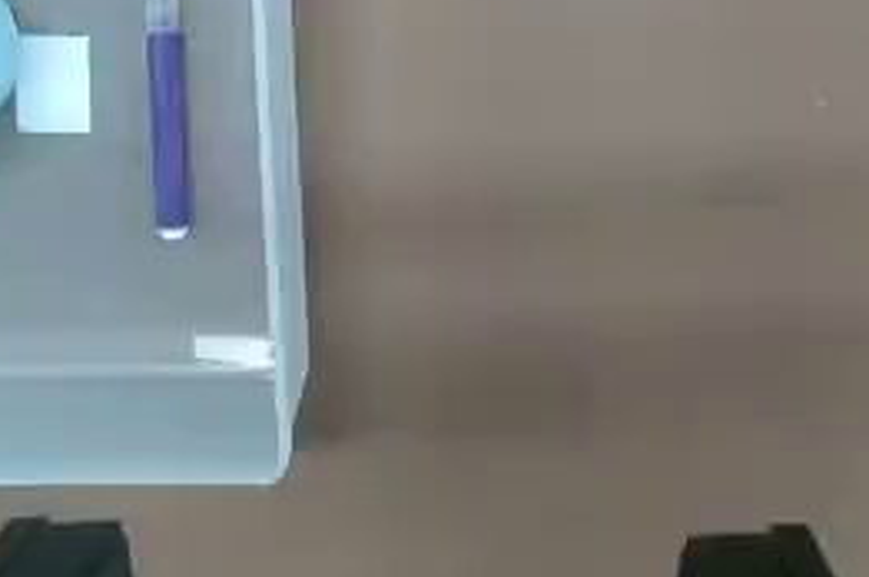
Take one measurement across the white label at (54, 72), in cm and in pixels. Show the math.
Actual size ~ 4.4 cm
Edges: (54, 38), (54, 130)
Apparent size = 130 - 38 = 92 px
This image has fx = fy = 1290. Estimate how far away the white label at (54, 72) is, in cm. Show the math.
Distance from the camera = focal length * actual size / apparent size = 1290 * 4.4 / 92 = 61.7 cm
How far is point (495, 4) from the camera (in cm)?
59.8
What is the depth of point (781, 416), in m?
0.629
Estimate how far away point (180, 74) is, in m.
0.603
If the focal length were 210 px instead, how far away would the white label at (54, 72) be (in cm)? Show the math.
Distance from the camera = focal length * actual size / apparent size = 210 * 4.4 / 92 = 10.0 cm
